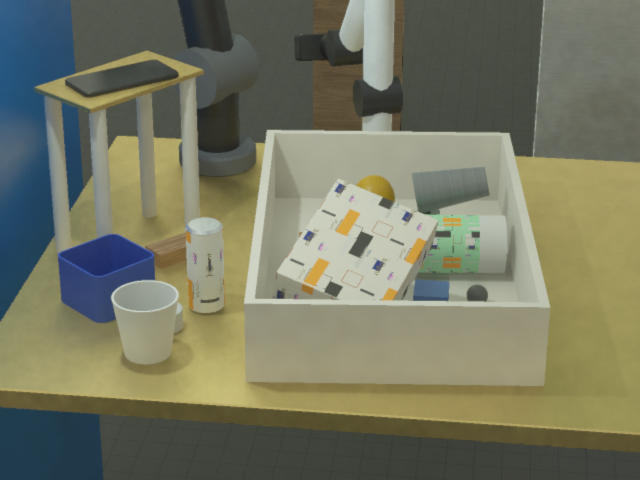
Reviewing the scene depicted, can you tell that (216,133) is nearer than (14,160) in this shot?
No

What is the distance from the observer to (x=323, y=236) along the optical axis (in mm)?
2152

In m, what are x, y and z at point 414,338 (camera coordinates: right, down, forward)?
(0.125, 0.130, 2.054)

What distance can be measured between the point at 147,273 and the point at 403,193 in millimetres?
538

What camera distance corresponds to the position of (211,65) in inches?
102.51

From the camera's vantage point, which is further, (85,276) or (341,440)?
(341,440)

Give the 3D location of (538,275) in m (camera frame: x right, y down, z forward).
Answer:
(0.296, 0.048, 2.110)

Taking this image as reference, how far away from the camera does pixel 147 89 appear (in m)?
2.31

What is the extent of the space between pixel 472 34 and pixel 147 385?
3965 millimetres

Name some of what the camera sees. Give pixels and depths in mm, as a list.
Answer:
- box [356,249]: 2144 mm
- phone [121,78]: 2323 mm

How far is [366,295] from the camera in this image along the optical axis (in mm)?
2091

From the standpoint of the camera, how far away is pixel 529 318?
2037mm

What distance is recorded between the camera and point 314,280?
209.7 centimetres

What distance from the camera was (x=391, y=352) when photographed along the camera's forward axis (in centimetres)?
206.4

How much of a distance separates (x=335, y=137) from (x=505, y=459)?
105.5 centimetres

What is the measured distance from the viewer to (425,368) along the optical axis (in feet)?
6.80

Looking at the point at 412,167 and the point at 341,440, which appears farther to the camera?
the point at 341,440

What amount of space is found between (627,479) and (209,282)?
1373mm
